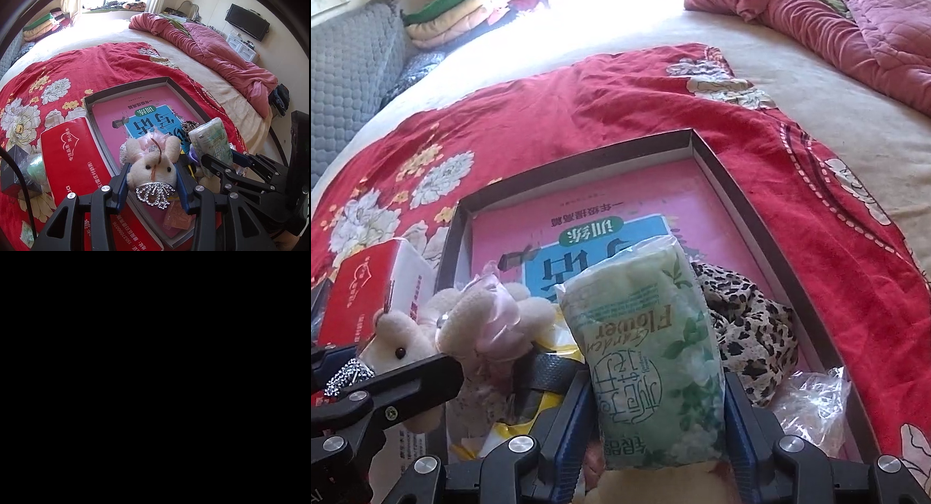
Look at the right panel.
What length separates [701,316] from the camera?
104mm

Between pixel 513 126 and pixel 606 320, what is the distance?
1.381ft

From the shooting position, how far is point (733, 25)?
26.66 inches

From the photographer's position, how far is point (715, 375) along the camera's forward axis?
97 mm

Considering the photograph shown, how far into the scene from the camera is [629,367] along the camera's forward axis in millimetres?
103

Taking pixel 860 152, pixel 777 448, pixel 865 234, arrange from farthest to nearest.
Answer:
pixel 860 152 → pixel 865 234 → pixel 777 448

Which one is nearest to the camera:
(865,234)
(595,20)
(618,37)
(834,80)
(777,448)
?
(777,448)

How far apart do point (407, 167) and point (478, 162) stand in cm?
18.9

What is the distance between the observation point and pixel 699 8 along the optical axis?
82.3 centimetres

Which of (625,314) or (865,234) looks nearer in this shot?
(625,314)

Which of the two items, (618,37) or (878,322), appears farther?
(618,37)

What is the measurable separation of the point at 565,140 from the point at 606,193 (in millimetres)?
124

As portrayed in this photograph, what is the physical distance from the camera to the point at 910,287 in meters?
0.163

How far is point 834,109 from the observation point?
0.346 m

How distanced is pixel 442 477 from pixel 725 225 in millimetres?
230

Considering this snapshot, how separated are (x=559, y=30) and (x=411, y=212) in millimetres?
861

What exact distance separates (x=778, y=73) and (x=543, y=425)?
0.566 m

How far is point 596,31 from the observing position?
30.99 inches

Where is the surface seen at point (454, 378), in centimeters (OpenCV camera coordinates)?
(-6.8, 4.8, 11.4)

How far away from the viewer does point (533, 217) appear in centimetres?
28.4

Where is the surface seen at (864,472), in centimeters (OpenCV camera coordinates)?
(6.1, 5.4, 5.4)

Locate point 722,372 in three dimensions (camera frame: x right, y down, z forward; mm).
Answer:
(33, 39, 100)

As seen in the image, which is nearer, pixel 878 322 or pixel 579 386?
pixel 579 386
